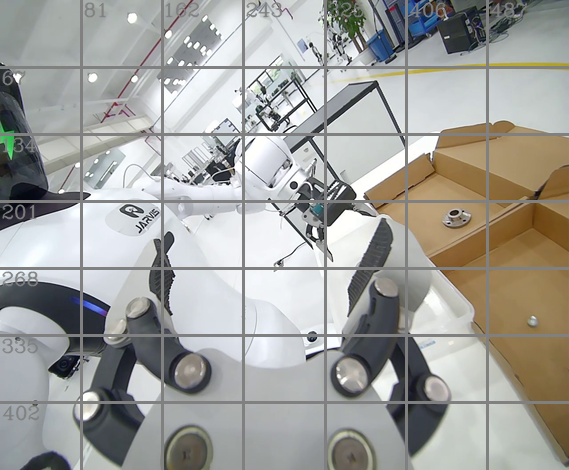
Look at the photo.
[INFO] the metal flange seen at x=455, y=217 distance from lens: 46.5 cm
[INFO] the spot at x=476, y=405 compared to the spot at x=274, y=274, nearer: The spot at x=476, y=405
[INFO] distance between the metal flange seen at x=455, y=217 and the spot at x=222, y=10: 651.5 cm
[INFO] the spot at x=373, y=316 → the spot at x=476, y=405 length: 39.8 cm
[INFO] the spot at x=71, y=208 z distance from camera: 31.7 cm
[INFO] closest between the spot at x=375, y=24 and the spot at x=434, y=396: The spot at x=434, y=396
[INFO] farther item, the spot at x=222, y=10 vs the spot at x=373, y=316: The spot at x=222, y=10
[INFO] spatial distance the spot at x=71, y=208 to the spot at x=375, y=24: 457.4 cm
